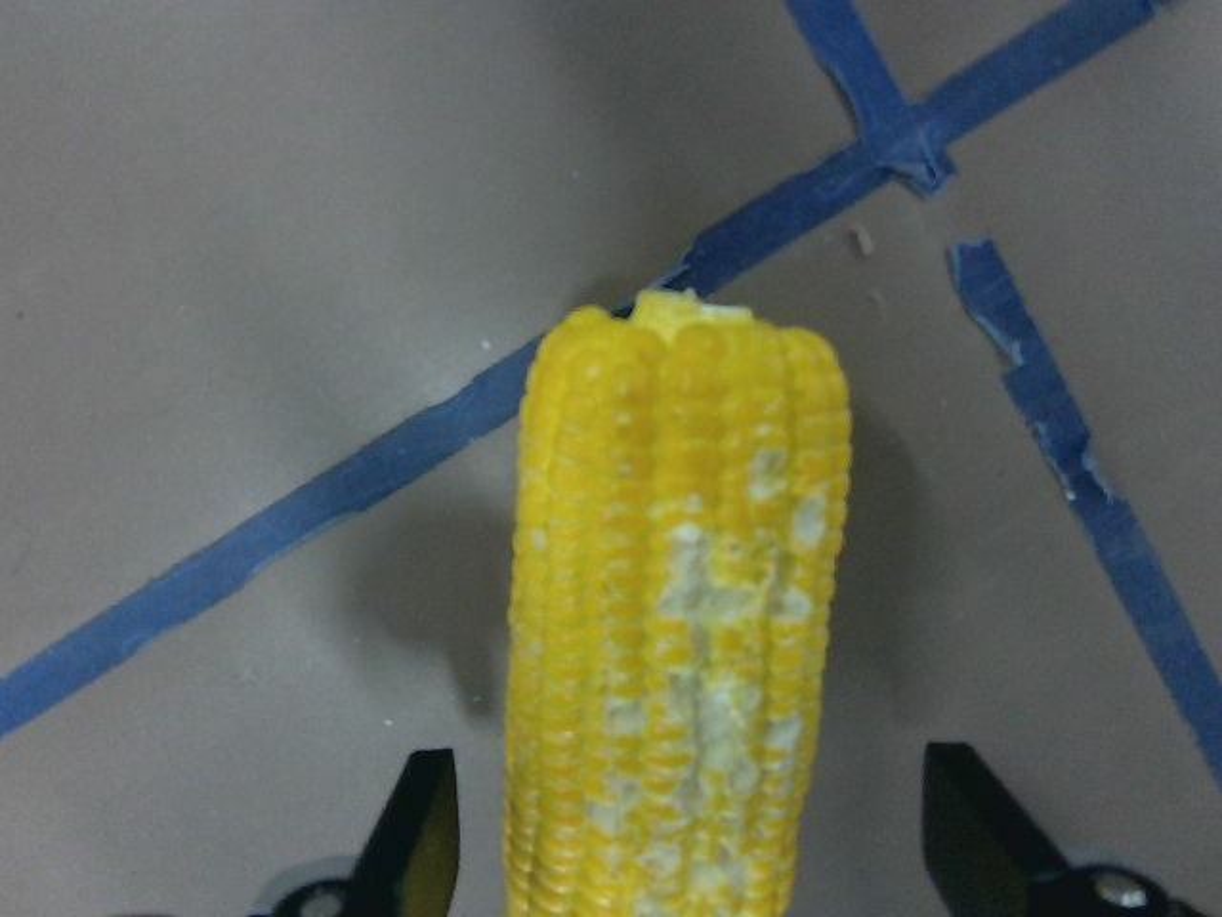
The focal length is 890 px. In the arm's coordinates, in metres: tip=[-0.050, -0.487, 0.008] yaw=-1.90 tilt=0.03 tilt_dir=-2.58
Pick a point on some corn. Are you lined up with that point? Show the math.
Corn: pixel (684, 469)
Where the gripper would land: (685, 779)
Gap right in the image ≈ -0.002 m
Gap up in the image ≈ 0.062 m
Image right, in the arm's axes = (cos(yaw), sin(yaw)) = (cos(-1.90), sin(-1.90)) = (-0.323, -0.946)
Image up, in the arm's axes = (-sin(yaw), cos(yaw)) = (0.946, -0.323)
Move = gap right × image right + gap up × image up = -0.002 × (-0.323, -0.946) + 0.062 × (0.946, -0.323) = (0.059, -0.018) m
Target = tip + move = (-0.050, -0.487) + (0.059, -0.018) = (0.009, -0.505) m
Distance to move = √(0.059² + (-0.018)²) = 0.062 m
Lined up (within 0.02 m)? 0.062 ≥ 0.02, so no
